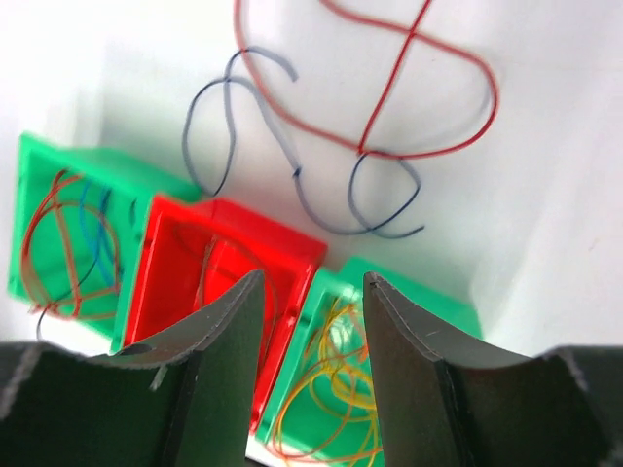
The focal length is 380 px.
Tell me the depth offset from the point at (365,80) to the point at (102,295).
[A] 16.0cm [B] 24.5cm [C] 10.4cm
C
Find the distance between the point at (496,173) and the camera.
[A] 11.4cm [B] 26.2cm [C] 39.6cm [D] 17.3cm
B
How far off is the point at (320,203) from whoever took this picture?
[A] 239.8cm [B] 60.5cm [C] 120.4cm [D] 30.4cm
D
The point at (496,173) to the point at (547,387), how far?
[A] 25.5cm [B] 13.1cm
A
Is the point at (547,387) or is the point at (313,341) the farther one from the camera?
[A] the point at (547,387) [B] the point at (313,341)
B
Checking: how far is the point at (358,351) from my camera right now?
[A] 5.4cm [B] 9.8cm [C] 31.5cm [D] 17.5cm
C
